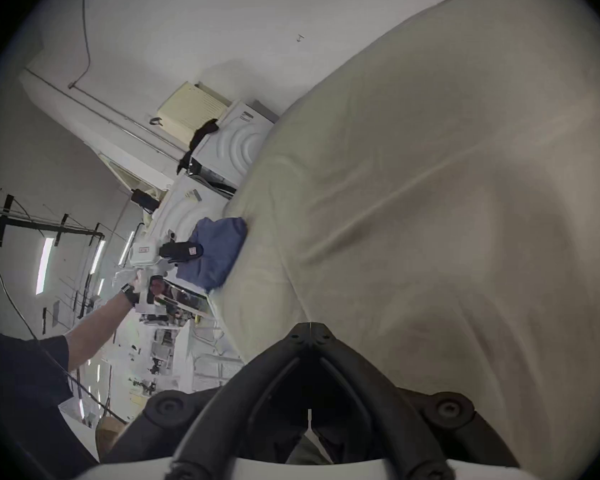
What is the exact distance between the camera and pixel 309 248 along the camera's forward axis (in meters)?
0.193

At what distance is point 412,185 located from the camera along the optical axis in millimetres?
123

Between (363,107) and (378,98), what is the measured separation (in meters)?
0.028

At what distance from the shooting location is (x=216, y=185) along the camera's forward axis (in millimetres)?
1118

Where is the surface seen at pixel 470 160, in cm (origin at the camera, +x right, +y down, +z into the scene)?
(10.5, -4.9, 9.0)

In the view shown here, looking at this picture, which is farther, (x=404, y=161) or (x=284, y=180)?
(x=284, y=180)

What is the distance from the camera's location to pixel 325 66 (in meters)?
0.834

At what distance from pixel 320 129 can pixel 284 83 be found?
41.61 inches

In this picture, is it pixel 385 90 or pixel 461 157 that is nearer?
pixel 461 157

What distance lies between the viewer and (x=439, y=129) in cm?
11.9

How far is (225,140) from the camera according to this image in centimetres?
109.6

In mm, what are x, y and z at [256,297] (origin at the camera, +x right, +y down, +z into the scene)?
(-55, 73, 247)

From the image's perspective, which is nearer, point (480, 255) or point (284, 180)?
point (480, 255)

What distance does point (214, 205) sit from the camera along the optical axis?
105.7 centimetres

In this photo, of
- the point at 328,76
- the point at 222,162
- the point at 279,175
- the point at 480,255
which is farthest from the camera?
the point at 222,162

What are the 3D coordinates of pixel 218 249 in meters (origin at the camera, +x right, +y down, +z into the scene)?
(-0.183, 0.021, 0.434)

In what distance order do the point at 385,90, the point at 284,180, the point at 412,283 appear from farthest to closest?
the point at 284,180
the point at 385,90
the point at 412,283

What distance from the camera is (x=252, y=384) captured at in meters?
0.057

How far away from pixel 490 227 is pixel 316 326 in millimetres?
102

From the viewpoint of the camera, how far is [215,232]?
0.452 metres

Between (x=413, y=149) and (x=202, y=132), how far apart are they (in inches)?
51.39

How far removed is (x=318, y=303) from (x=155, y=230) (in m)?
1.072

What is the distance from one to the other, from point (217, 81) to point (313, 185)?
1.578m
